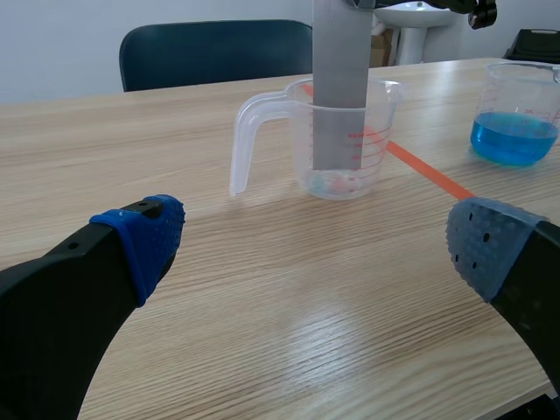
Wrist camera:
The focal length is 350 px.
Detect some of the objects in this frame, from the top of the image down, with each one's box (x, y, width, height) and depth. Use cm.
- white pedestal sink: [374, 1, 80, 64]; 155.8 cm
- dark blue chair: [120, 20, 192, 72]; 62.1 cm
- clear plastic measuring cup: [471, 61, 89, 104]; 33.5 cm
- clear plastic measuring cup: [230, 78, 172, 122]; 27.4 cm
- blue liquid: [471, 113, 88, 52]; 34.7 cm

